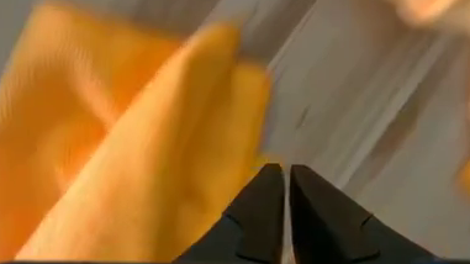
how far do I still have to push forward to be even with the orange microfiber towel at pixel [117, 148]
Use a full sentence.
The remaining forward travel before the fingers are even with the orange microfiber towel at pixel [117, 148] is 2.3 in.

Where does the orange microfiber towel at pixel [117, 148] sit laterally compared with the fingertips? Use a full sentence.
Laterally, the orange microfiber towel at pixel [117, 148] lies away from the gripper tips by 2.7 in to the left.

